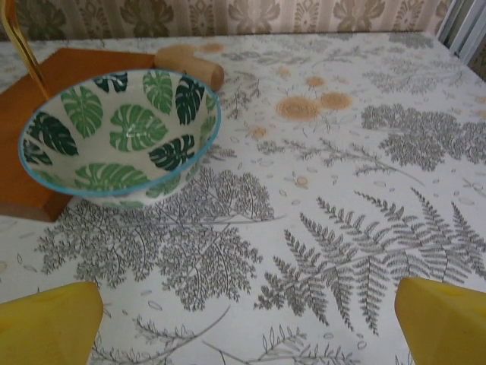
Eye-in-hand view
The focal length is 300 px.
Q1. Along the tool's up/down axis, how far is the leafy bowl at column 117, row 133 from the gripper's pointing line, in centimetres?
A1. 0.8 cm up

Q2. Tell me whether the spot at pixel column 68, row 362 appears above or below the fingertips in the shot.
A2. Below

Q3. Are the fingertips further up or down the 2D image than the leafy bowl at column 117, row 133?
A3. Down

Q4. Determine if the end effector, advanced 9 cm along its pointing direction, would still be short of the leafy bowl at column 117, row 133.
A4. Yes

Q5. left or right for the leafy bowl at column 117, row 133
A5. Left

